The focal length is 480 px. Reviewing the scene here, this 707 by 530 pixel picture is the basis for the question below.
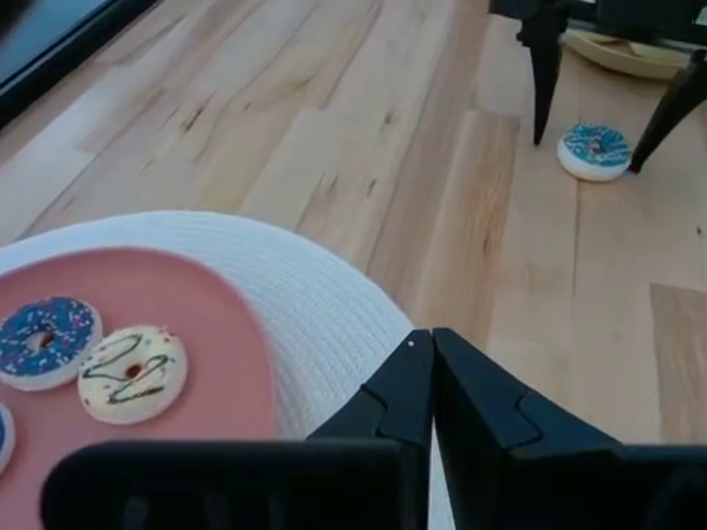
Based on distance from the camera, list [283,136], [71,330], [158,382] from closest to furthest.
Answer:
[158,382]
[71,330]
[283,136]

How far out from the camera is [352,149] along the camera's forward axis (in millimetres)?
362

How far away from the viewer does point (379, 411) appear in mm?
67

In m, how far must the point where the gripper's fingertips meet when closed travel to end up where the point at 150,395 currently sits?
0.169

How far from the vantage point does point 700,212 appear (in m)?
0.298

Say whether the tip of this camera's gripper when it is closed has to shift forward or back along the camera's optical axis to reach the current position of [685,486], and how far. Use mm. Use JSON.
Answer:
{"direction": "back", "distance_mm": 75}

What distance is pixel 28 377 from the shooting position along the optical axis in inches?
9.34

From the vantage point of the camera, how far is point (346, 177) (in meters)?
0.344

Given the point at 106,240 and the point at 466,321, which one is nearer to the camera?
the point at 466,321

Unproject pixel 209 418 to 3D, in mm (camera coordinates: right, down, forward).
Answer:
(-65, 70, 222)

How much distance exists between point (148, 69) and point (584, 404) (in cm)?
44.8

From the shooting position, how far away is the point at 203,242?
12.28 inches

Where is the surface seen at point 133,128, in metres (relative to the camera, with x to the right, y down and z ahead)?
(-0.175, -0.109, 0.396)

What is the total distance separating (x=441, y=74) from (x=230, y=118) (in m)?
0.184

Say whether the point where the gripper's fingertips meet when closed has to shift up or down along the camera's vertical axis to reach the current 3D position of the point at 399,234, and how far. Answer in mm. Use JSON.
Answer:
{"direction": "up", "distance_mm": 40}

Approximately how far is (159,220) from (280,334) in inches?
5.01

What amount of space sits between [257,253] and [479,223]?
0.471 ft

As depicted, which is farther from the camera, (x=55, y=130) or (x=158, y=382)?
(x=55, y=130)

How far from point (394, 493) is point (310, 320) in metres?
0.236

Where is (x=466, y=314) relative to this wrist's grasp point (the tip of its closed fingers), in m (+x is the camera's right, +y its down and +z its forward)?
(0.046, 0.008, 0.159)

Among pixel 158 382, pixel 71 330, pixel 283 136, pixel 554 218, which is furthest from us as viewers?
pixel 283 136

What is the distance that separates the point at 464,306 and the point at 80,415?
20.1cm

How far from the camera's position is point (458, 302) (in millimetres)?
273

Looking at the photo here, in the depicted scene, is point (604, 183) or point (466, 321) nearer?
point (466, 321)

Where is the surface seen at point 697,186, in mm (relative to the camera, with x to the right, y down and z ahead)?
(240, -55, 313)

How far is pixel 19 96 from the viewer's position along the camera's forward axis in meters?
0.418

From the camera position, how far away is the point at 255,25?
48.9cm
